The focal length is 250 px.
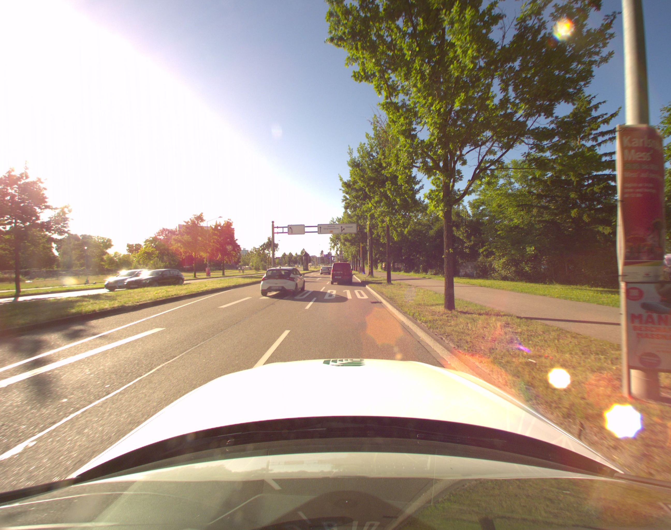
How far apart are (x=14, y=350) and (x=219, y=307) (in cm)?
471

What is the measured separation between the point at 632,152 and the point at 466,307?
570 centimetres

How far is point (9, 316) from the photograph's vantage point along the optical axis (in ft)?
21.5

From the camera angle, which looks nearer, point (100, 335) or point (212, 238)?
point (100, 335)

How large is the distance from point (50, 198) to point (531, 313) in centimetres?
2947

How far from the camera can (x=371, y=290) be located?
1483cm

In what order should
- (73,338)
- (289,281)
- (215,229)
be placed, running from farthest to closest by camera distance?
(215,229)
(289,281)
(73,338)

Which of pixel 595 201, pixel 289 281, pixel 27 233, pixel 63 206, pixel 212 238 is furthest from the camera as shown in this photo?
pixel 212 238

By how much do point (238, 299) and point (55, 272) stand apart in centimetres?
9872

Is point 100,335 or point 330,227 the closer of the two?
point 100,335

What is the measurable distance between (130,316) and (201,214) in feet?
117

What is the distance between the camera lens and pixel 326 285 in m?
19.0

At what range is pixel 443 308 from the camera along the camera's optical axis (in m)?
7.43

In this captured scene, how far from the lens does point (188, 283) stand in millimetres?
18004

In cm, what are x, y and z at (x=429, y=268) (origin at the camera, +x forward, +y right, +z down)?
(3610, 1278, 67)

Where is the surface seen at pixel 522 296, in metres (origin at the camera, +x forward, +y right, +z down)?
(9.27, 6.73, 1.21)

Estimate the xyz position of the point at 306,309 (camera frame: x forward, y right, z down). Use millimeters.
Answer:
(8466, -1141, 1544)

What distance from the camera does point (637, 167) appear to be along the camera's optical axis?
2663mm

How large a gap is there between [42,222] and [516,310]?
2849cm

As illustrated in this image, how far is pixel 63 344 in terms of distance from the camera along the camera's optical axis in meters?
4.85

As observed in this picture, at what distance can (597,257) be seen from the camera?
1530 centimetres

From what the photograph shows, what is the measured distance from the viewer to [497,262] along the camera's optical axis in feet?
75.8

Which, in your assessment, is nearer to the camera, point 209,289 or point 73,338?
point 73,338
